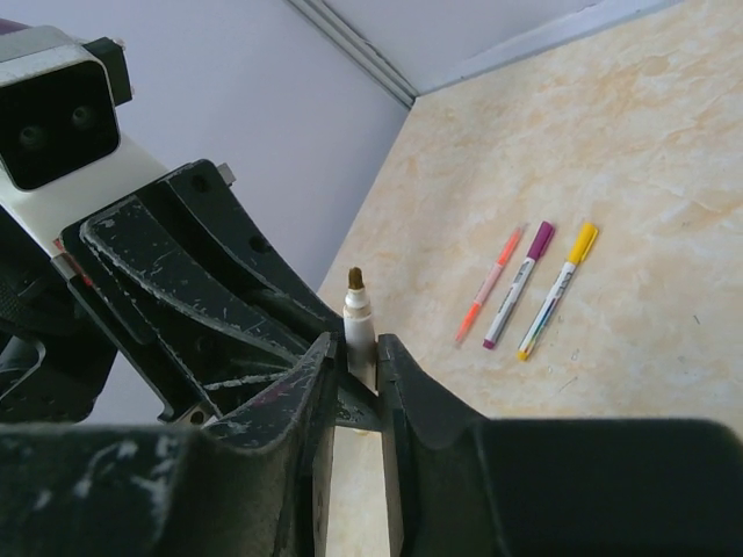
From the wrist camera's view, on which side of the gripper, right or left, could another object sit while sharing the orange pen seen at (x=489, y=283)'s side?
right
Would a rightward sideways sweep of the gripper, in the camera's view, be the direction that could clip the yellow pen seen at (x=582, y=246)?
yes
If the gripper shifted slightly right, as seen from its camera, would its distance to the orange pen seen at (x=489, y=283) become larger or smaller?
smaller
